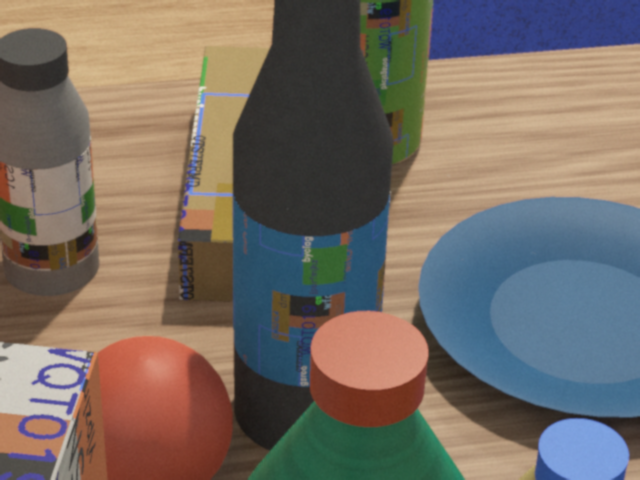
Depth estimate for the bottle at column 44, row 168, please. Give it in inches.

27.4

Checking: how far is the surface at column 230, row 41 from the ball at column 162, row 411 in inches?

74.5

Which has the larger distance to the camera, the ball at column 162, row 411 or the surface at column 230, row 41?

surface at column 230, row 41

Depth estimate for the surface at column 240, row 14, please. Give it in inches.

99.2

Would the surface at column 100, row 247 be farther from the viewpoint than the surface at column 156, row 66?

no

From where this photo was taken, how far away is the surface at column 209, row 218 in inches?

28.8

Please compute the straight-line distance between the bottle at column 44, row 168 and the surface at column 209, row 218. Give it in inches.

3.1

